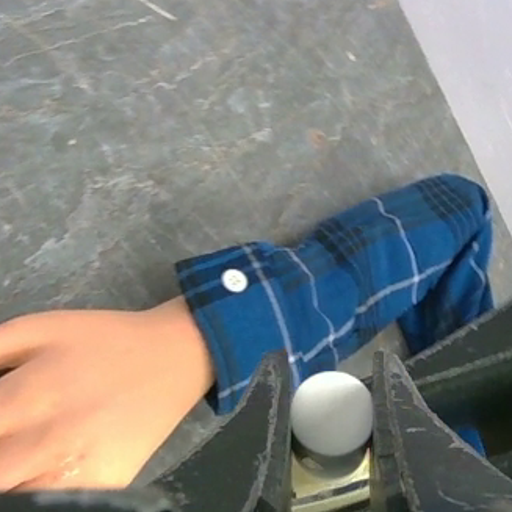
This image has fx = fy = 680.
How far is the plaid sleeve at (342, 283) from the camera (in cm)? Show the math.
Actual size ≈ 8.4 cm
Edges: (322, 222), (363, 343)
Apparent size = √((363 - 322)² + (343 - 222)²) = 128 px
Distance = focal length × actual size / apparent size = 680 × 8.4 / 128 = 44.6 cm
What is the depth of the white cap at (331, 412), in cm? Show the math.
Actual size ≈ 1.5 cm
Edges: (331, 371), (331, 456)
Apparent size = 456 - 371 = 85 px
Distance = focal length × actual size / apparent size = 680 × 1.5 / 85 = 12.0 cm
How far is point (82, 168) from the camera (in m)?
0.358
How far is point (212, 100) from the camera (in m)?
0.452
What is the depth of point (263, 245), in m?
0.371
